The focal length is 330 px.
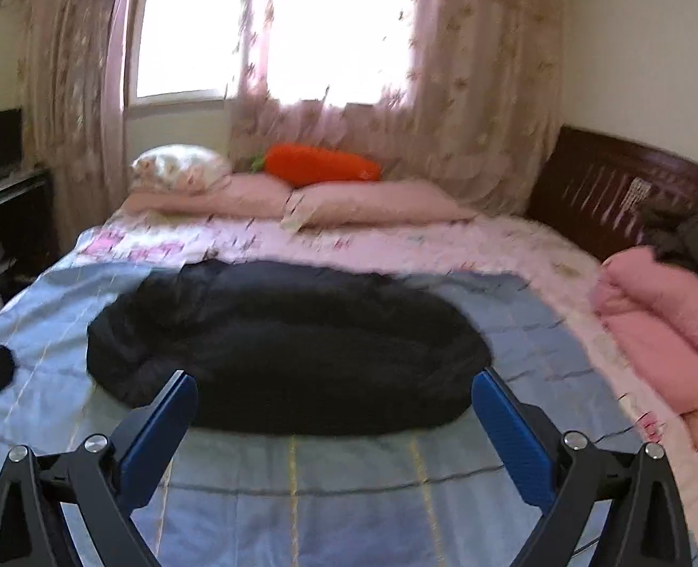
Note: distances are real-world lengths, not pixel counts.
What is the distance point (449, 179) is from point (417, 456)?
1.341 metres

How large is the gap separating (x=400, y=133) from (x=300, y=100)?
1.522ft

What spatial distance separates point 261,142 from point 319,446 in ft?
4.143

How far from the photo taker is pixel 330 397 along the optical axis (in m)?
0.373

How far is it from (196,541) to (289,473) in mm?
140

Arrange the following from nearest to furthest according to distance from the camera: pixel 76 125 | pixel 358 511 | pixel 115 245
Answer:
pixel 358 511 → pixel 115 245 → pixel 76 125

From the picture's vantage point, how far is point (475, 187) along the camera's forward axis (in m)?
1.456

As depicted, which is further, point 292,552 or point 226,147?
point 226,147

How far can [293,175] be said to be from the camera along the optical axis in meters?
1.257

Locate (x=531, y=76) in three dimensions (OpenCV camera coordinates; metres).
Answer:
(0.926, -1.026, 1.208)

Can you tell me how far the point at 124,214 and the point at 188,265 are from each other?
749 mm

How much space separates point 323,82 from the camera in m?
1.197

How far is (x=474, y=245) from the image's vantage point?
103.5 cm

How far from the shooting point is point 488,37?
111.4 cm

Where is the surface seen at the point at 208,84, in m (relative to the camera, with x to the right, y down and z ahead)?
(-0.635, -0.912, 1.204)

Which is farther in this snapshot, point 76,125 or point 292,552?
point 76,125

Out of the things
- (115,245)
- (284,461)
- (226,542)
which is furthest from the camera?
(115,245)

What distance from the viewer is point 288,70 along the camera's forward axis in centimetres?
115.0

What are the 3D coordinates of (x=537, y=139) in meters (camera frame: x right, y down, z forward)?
(0.969, -0.726, 1.361)

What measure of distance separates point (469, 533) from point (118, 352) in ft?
1.634

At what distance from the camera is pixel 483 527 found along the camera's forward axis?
0.905 feet

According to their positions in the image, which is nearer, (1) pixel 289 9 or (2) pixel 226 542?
(2) pixel 226 542

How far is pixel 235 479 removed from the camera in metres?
0.313
